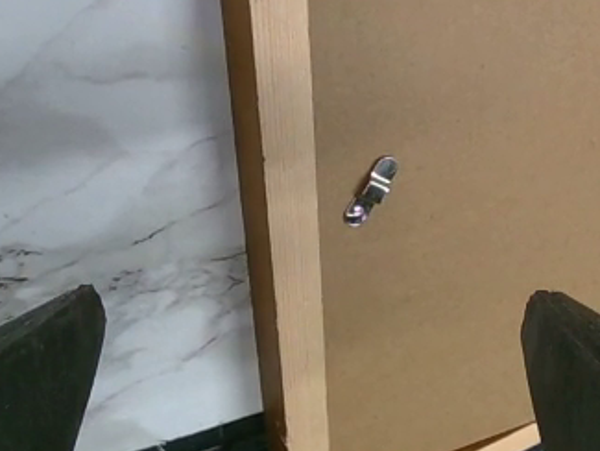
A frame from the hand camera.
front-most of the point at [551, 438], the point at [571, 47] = point at [551, 438]
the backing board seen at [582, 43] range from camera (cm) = 22
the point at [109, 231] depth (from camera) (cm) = 20
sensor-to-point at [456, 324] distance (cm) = 26
